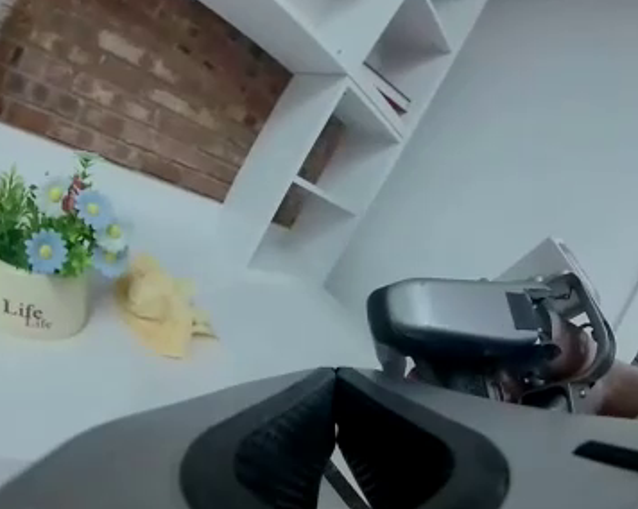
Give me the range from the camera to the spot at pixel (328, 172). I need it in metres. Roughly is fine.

0.88 meters

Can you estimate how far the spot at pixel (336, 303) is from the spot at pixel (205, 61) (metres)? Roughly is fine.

0.76 meters

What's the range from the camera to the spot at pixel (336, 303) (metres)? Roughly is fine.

0.80 meters

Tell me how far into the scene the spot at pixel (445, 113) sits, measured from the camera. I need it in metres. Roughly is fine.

0.86 meters

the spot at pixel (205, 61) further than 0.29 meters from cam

yes

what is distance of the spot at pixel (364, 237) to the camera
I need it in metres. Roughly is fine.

1.02 meters

